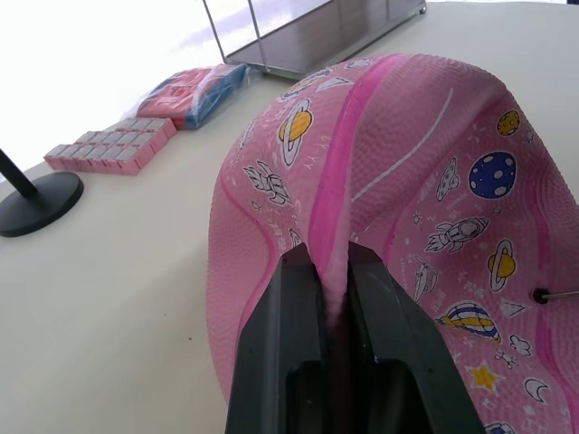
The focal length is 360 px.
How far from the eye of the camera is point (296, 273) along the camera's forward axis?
0.240 feet

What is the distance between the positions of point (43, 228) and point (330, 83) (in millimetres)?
376

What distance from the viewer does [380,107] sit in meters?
0.098

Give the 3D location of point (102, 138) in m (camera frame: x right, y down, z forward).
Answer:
(-0.242, -0.100, 0.451)

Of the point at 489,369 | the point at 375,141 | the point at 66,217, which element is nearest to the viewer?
the point at 375,141

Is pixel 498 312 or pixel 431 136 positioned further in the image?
pixel 498 312

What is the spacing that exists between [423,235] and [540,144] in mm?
60

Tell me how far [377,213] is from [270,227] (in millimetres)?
37

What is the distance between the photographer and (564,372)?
14.3 cm

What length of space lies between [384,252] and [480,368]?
0.068m

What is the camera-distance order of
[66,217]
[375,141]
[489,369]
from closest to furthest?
1. [375,141]
2. [489,369]
3. [66,217]

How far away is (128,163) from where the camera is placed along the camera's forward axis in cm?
39.3

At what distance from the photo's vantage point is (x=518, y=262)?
156mm

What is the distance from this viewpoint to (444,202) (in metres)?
0.147

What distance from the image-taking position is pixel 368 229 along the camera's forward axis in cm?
12.0

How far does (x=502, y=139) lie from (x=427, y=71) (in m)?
0.057

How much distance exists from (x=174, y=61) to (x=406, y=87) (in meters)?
0.640

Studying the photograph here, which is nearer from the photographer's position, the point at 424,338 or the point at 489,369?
the point at 424,338

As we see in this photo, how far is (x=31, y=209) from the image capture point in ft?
1.208

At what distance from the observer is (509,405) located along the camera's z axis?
139 mm

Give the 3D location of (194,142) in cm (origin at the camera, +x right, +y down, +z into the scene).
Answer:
(-11.8, -9.0, 42.9)

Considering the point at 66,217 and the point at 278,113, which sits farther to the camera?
the point at 66,217

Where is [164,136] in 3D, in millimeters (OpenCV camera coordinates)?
(-158, -99, 438)
